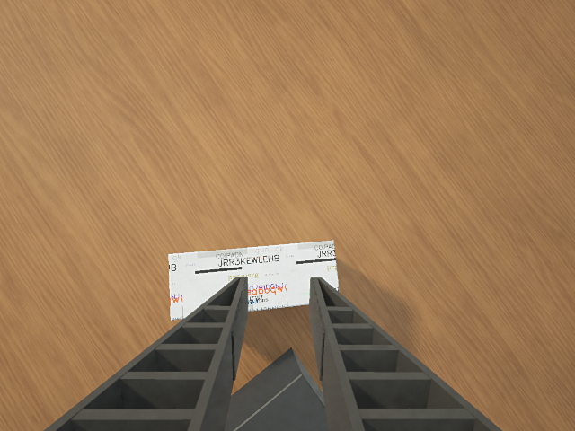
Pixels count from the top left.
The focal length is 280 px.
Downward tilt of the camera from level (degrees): 79
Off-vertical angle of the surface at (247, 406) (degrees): 0
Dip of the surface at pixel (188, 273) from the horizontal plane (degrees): 0
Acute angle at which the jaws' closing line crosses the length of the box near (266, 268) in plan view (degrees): 6
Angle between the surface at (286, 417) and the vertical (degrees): 90
